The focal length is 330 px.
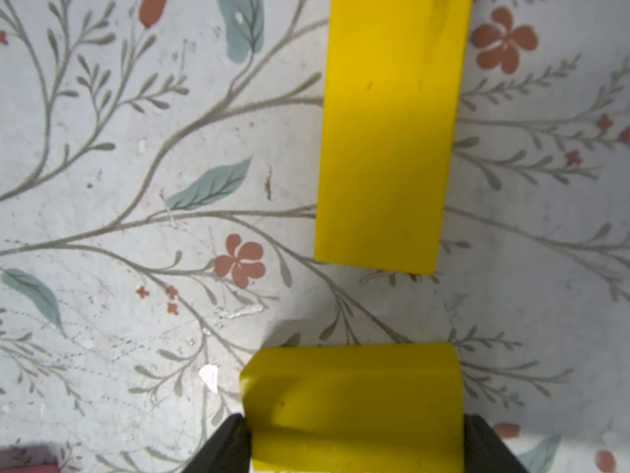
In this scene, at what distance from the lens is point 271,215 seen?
0.331ft

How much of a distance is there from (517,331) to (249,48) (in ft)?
0.346

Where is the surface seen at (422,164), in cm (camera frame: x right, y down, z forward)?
(2.5, -1.6, 7.4)

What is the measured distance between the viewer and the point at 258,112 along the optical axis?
9.6 cm

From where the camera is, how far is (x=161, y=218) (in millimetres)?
109

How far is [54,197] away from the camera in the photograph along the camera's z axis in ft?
0.382

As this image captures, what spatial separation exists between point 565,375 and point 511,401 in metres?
0.017

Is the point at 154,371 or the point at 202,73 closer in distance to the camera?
the point at 202,73

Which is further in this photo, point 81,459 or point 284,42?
point 81,459

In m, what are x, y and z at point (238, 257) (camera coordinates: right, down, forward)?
(-0.023, 0.006, 0.106)

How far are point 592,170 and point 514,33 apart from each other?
3.8cm

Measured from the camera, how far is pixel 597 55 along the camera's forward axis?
0.074 meters

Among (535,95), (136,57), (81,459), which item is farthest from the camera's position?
(81,459)

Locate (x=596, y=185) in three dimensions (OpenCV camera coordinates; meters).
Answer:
(0.074, -0.013, 0.078)

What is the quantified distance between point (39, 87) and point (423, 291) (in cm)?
12.6

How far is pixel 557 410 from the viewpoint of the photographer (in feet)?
0.296

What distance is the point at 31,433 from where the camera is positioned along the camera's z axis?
0.138m

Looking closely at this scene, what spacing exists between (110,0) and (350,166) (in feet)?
0.266

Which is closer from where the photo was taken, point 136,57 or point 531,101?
point 531,101

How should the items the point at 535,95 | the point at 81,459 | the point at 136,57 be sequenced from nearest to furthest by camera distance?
1. the point at 535,95
2. the point at 136,57
3. the point at 81,459

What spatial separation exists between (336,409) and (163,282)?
0.217 ft

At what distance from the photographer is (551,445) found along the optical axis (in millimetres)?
92

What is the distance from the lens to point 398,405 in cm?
8.4
